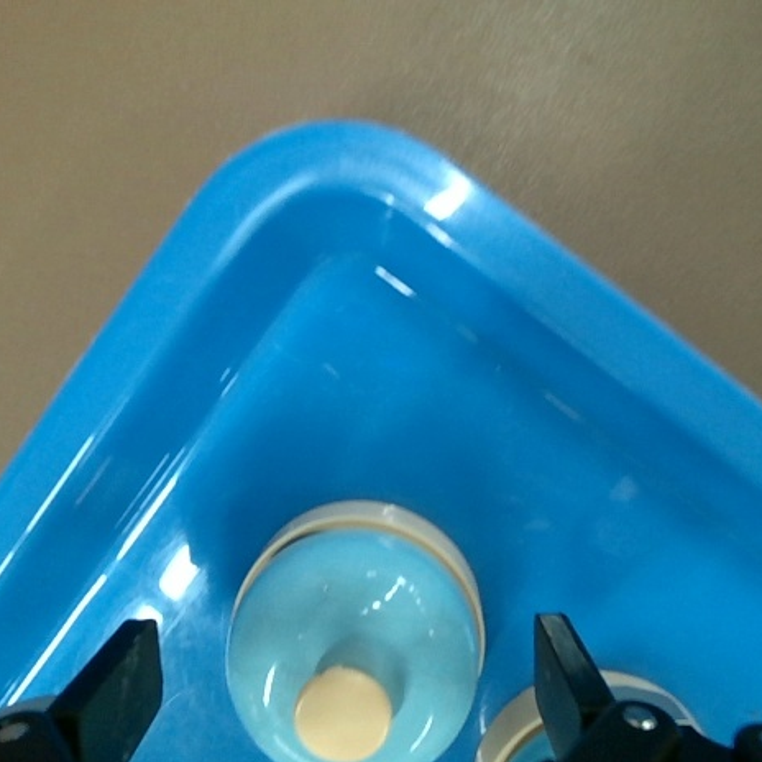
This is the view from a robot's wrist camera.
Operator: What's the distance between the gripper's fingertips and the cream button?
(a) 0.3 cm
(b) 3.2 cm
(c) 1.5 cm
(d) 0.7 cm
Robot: b
